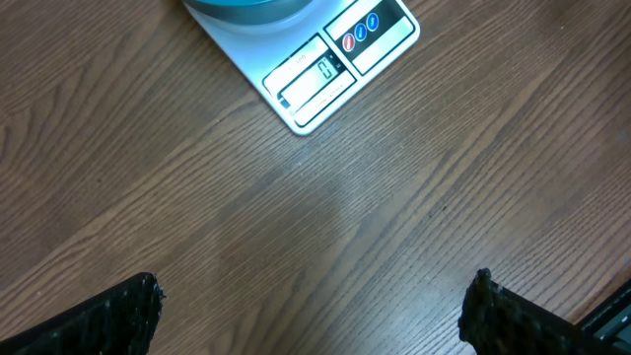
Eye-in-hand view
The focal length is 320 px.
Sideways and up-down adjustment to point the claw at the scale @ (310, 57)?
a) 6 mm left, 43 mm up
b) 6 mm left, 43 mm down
a) 6 mm left, 43 mm up

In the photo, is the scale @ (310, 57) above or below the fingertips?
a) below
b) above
b) above

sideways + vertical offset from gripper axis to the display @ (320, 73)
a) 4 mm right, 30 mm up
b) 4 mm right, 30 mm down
a) 4 mm right, 30 mm up

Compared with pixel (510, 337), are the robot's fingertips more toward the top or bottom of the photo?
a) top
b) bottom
a) top

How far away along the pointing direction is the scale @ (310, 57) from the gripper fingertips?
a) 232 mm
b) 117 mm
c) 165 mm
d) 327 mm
a) 232 mm

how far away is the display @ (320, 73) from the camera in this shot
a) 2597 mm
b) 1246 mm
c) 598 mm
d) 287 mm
d) 287 mm

